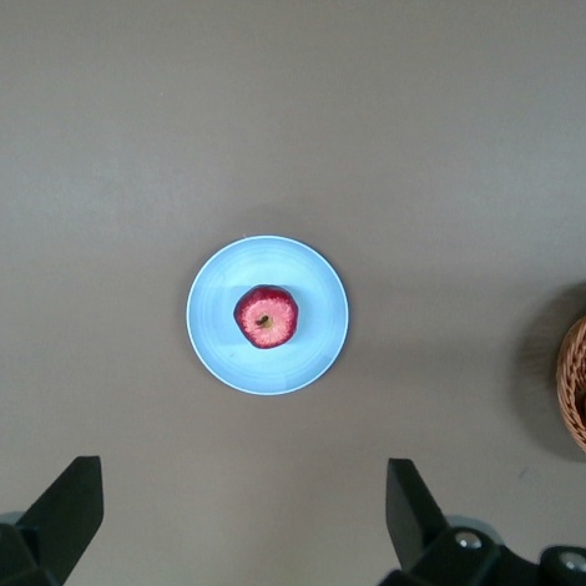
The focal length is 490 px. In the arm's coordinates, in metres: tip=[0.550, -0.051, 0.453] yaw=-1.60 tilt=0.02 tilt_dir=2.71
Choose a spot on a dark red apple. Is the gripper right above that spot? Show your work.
Dark red apple: at (266, 316)
Spot straight below the gripper: (268, 324)
Error right in the picture: about -0.002 m
Error up in the picture: about 0.009 m
Picture right, in the arm's axes = (cos(yaw), sin(yaw)) = (cos(-1.60), sin(-1.60)) = (-0.029, -1.000)
Picture up, in the arm's axes = (-sin(yaw), cos(yaw)) = (1.000, -0.029)
Move = error right * picture right + error up * picture up = -0.002 * (-0.029, -1.000) + 0.009 * (1.000, -0.029) = (0.009, 0.002) m
Goal = tip + move = (0.550, -0.051) + (0.009, 0.002) = (0.559, -0.049) m
Length of the move = sqrt(0.009^2 + 0.002^2) = 0.009 m
Lined up (within 0.02 m)? 0.009 < 0.02, so yes
